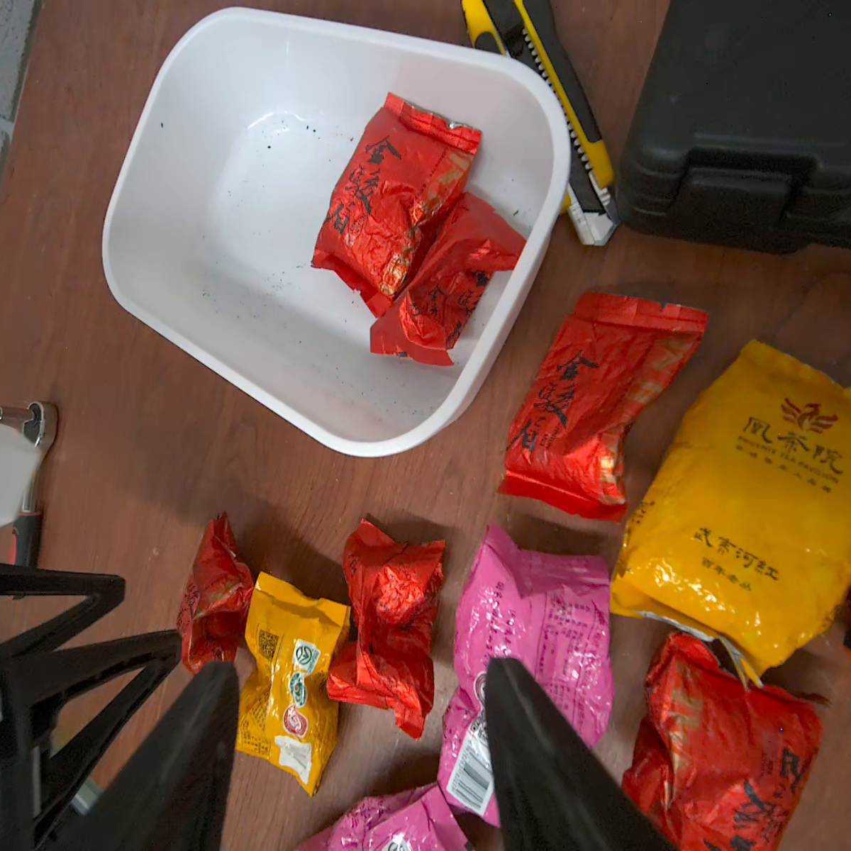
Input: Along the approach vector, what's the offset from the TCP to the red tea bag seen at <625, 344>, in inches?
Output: 5.3 inches.
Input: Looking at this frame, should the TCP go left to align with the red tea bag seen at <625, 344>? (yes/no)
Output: No.
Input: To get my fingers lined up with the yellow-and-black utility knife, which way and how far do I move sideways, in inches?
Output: Right 3.1 inches.
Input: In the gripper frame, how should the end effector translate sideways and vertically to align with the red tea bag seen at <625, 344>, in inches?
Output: Right 4.3 inches, up 0.9 inches.
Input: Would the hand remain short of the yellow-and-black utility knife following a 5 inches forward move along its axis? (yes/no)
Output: Yes.
